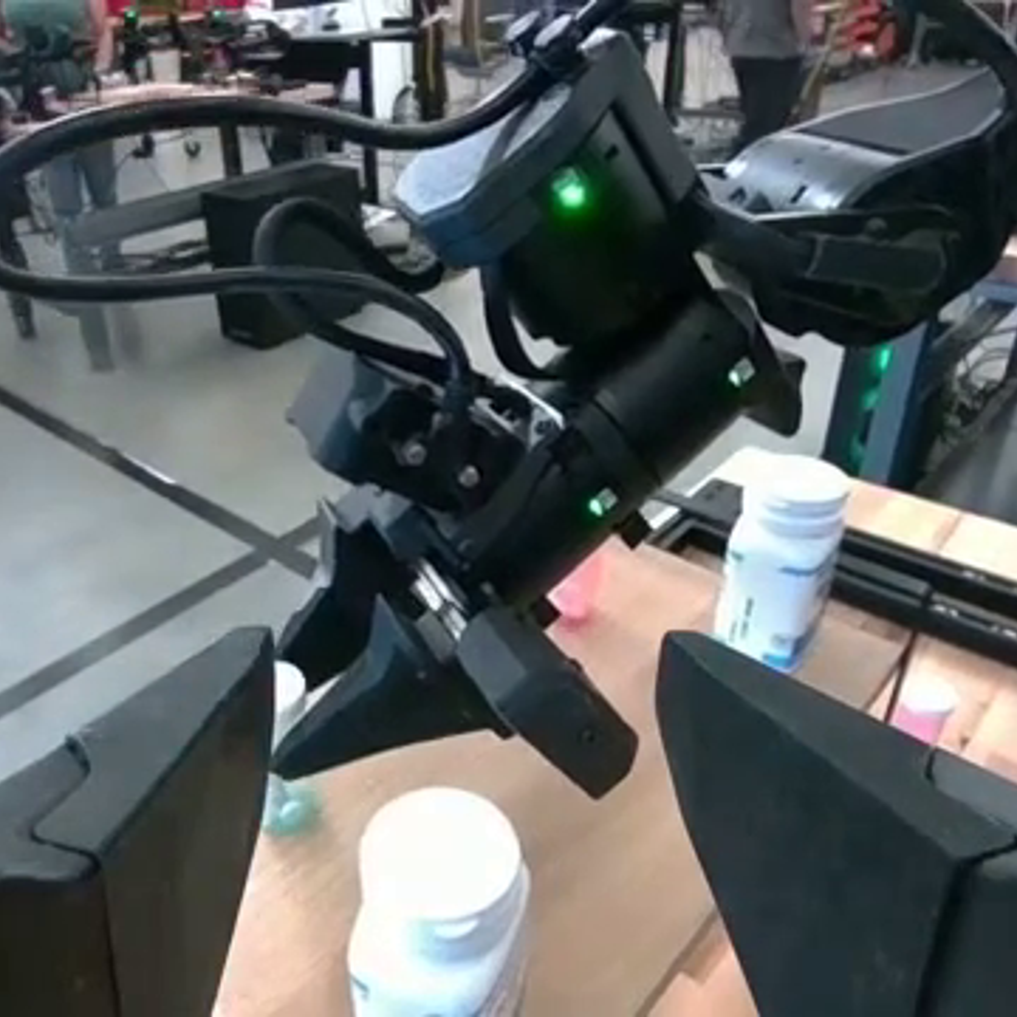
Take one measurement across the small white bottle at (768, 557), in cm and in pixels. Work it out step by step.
Real size: about 4.1 cm
Endpoints: (727, 547), (831, 573)
Size in the image = sqrt((831 - 727)^2 + (573 - 547)^2) = 107 px
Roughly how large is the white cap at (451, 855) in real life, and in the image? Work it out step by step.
Real size: about 3.9 cm
Endpoints: (360, 855), (521, 855)
Size in the image = 521 - 360 = 161 px
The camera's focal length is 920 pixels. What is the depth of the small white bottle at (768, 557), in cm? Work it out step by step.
Distance = focal length * real size / size in the image = 920 * 4.1 / 107 = 35.3 cm
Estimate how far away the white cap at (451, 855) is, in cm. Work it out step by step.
Distance = focal length * real size / size in the image = 920 * 3.9 / 161 = 22.3 cm
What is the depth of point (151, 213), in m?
3.255
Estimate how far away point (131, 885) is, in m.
0.063
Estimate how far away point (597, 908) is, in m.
0.296
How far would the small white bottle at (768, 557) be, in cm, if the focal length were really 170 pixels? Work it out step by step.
Distance = focal length * real size / size in the image = 170 * 4.1 / 107 = 6.5 cm
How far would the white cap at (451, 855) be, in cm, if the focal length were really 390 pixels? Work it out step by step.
Distance = focal length * real size / size in the image = 390 * 3.9 / 161 = 9.4 cm
